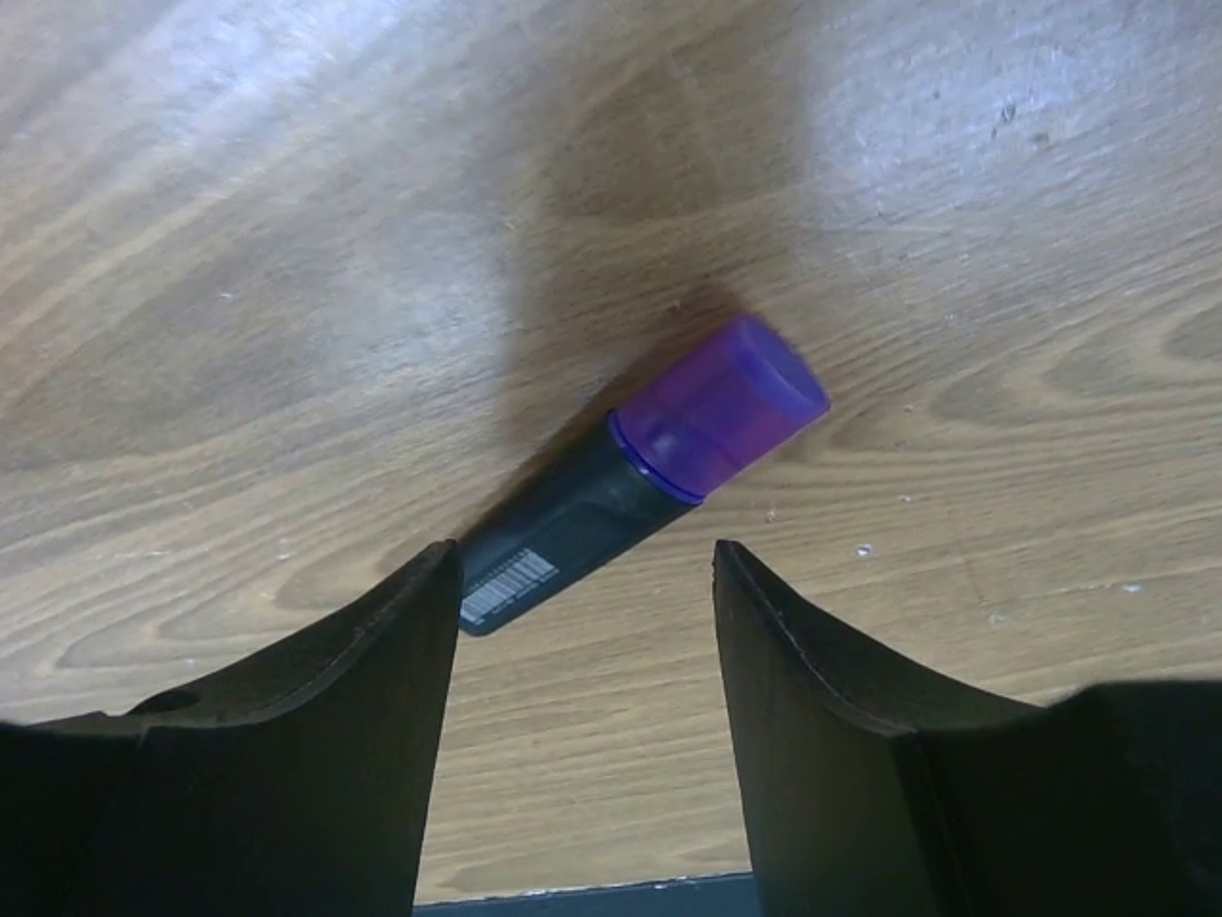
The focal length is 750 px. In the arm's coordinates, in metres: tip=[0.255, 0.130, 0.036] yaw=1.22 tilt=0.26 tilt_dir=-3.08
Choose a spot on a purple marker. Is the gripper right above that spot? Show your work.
Purple marker: at (739, 392)
Going straight down, the gripper lands at: (591, 533)
Gap right in the image: about 0.027 m
Gap up in the image: about 0.037 m
Image right, in the arm's axes = (cos(yaw), sin(yaw)) = (cos(1.22), sin(1.22)) = (0.344, 0.939)
Image up, in the arm's axes = (-sin(yaw), cos(yaw)) = (-0.939, 0.344)
Move = gap right * image right + gap up * image up = 0.027 * (0.344, 0.939) + 0.037 * (-0.939, 0.344) = (-0.025, 0.038) m
New position = tip + move = (0.255, 0.130) + (-0.025, 0.038) = (0.230, 0.168) m
Distance to move = sqrt((-0.025)^2 + 0.038^2) = 0.045 m
Lined up (within 0.02 m)? 0.045 >= 0.02, so no
